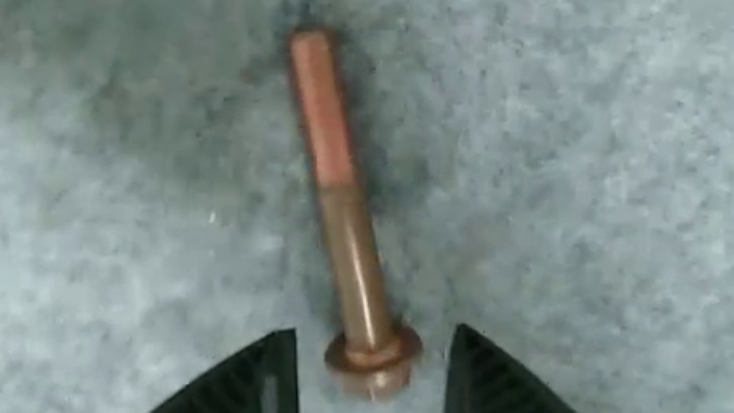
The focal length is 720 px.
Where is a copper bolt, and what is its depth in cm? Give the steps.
Position in the image: (339, 207)
Edge pixels: (333, 41), (380, 395)
Size in the image = √((380 - 333)² + (395 - 41)²) = 357 px
Actual size ≈ 7.1 cm
Distance from the camera = focal length × actual size / size in the image = 720 × 7.1 / 357 = 14.3 cm
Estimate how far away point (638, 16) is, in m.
0.134
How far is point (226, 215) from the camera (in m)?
0.148
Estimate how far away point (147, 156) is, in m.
0.142
